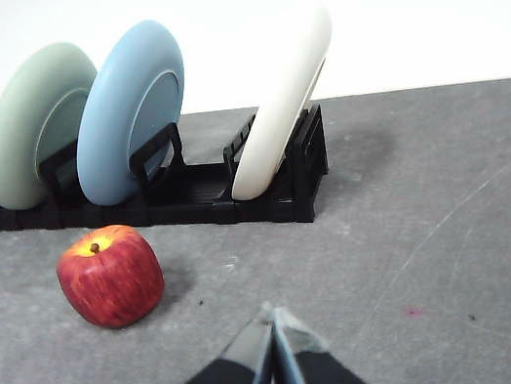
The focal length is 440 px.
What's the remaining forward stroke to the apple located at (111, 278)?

16.0 cm more.

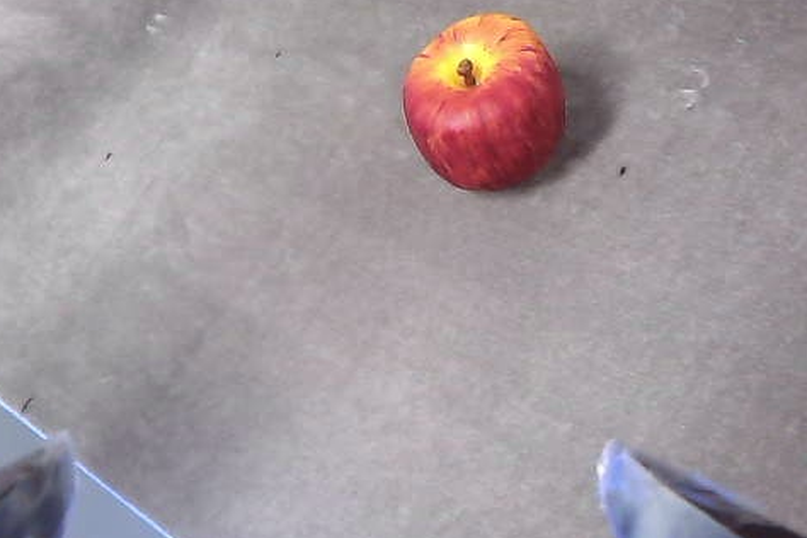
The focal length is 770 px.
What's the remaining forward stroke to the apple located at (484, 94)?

21.6 cm more.

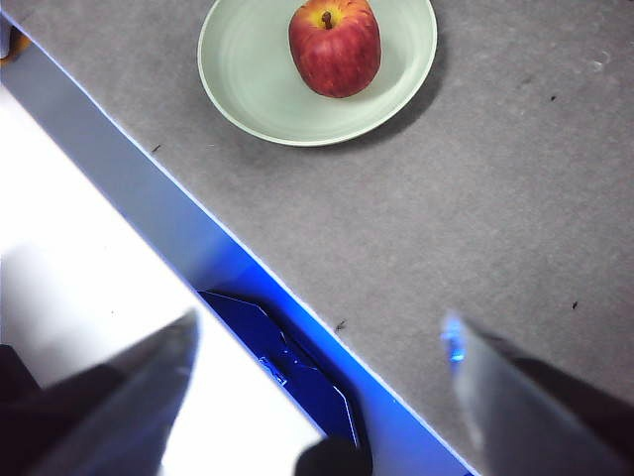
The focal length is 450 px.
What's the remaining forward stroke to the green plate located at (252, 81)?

30.2 cm more.

